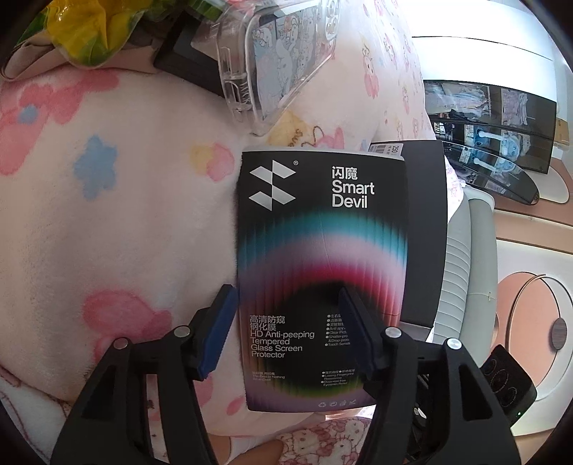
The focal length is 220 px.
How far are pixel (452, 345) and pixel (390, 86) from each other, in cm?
About 43 cm.

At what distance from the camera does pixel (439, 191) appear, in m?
About 0.18 m.

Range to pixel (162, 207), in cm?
About 8 cm.

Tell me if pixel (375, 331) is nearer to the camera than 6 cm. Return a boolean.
False

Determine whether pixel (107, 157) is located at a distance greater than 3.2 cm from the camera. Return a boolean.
True

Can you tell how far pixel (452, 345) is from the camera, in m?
About 0.06 m.

